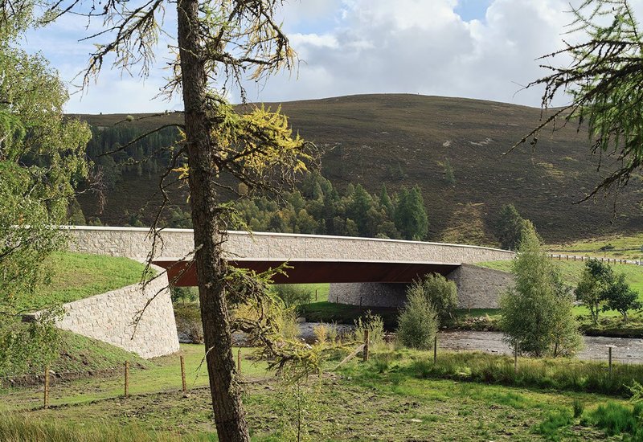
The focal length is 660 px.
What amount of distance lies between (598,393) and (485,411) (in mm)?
4324

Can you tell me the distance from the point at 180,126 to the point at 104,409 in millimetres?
9319

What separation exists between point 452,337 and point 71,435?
30916 millimetres

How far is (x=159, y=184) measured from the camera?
795cm

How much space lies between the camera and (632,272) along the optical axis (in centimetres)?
5981

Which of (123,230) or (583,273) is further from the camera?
(583,273)

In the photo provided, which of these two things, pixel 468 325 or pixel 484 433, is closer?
pixel 484 433

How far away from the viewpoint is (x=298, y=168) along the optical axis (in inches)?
326

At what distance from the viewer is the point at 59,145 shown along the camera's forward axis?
2455 cm

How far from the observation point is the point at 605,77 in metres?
5.84

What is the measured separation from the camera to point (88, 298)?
22797 mm

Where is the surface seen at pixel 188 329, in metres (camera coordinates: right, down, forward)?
(-7.58, 6.16, 37.56)

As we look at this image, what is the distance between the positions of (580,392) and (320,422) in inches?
310

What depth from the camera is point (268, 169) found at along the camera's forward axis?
867cm

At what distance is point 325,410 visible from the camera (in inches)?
569

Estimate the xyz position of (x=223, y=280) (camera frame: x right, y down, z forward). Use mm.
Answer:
(-1173, 719, 7914)

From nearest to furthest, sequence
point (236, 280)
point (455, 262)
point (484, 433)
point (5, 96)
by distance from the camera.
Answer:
point (236, 280)
point (484, 433)
point (5, 96)
point (455, 262)

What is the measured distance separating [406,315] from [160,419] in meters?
19.2

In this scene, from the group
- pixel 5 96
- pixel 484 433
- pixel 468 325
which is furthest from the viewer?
pixel 468 325

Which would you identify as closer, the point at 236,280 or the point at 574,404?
the point at 236,280

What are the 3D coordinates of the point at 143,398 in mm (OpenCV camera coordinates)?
(-4479, 4459, 16578)

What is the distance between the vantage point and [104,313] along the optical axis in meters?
23.3

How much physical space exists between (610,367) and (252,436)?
10.1 m
